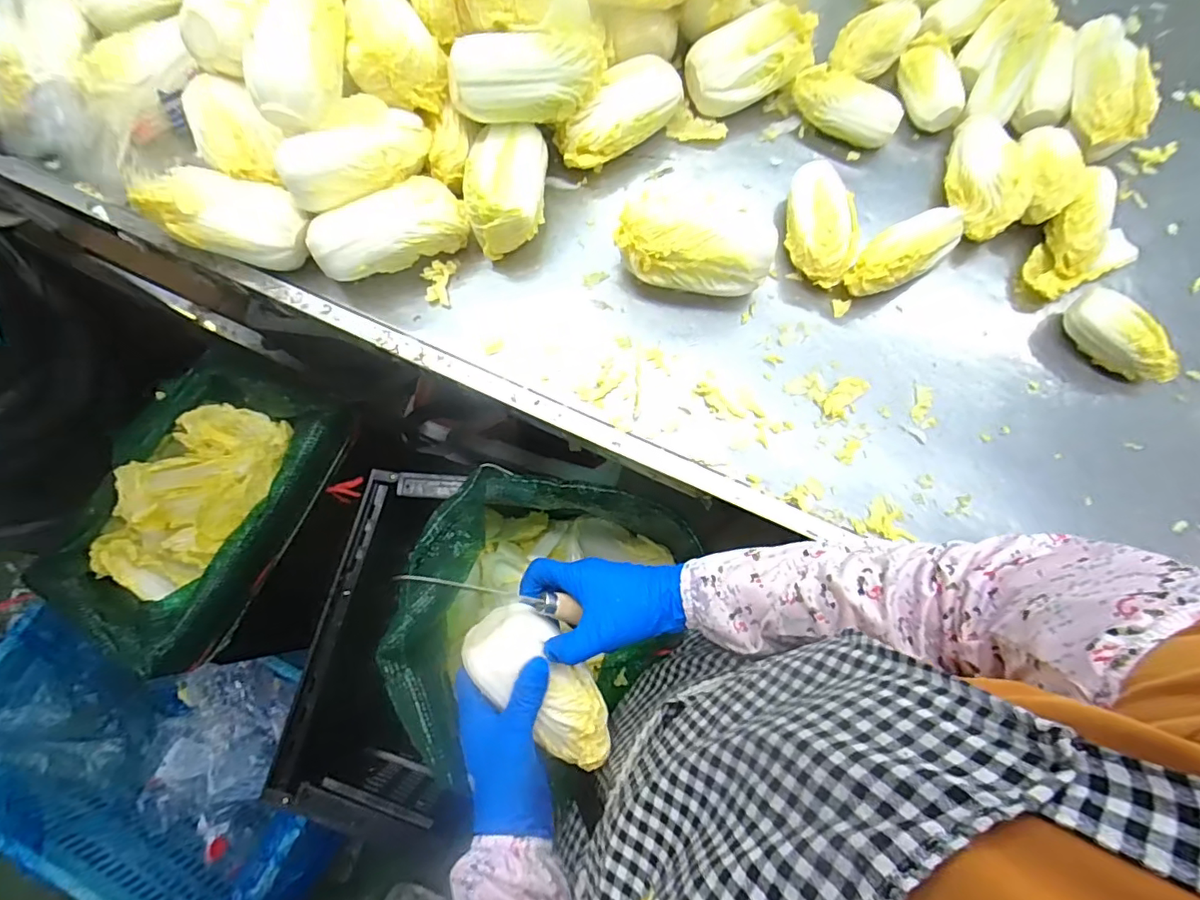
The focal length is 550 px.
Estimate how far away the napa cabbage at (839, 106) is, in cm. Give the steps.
Opposite edges: (790, 84), (896, 130)
Real span: about 12.2 cm
Apparent span = sqrt((896 - 790)^2 + (130 - 84)^2) = 116 px
Depth = focal length * real span / apparent span = 550 * 12.2 / 116 = 57.8 cm
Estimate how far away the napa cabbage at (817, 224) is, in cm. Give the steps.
Opposite edges: (826, 160), (821, 287)
Real span: about 12.6 cm
Apparent span = sqrt((826 - 821)^2 + (287 - 160)^2) = 127 px
Depth = focal length * real span / apparent span = 550 * 12.6 / 127 = 54.6 cm
